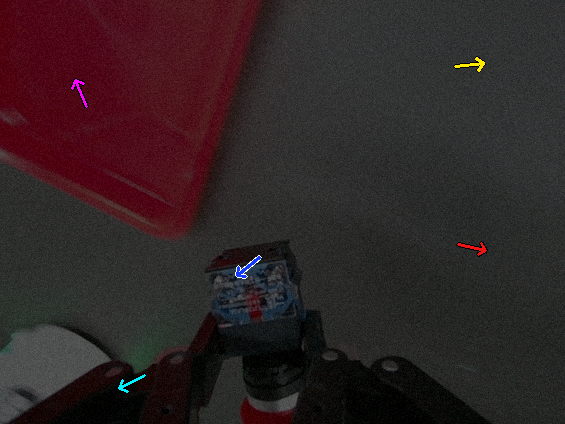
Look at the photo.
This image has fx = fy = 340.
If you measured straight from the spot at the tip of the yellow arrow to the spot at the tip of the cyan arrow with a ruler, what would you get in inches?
approximately 10.9 in
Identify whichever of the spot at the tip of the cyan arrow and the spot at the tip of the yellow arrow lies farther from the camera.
the spot at the tip of the yellow arrow
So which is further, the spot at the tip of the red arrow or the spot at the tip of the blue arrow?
the spot at the tip of the red arrow
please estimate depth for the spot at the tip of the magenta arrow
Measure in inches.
approximately 12.4 in
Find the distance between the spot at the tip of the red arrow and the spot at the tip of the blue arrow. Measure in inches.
approximately 9.7 in
